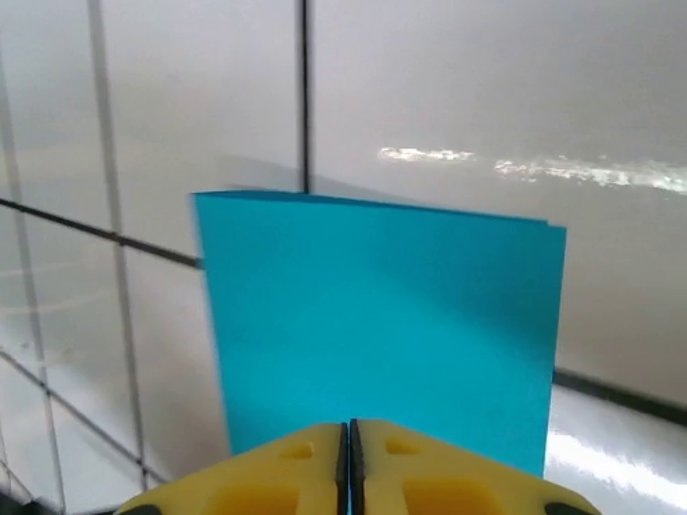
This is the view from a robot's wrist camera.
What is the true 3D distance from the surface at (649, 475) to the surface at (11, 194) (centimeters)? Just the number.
29.0
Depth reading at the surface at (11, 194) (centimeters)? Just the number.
27.0
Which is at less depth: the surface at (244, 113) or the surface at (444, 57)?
surface at (444, 57)
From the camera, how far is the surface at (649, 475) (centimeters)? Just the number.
9.6
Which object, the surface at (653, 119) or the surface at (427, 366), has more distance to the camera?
surface at (427, 366)
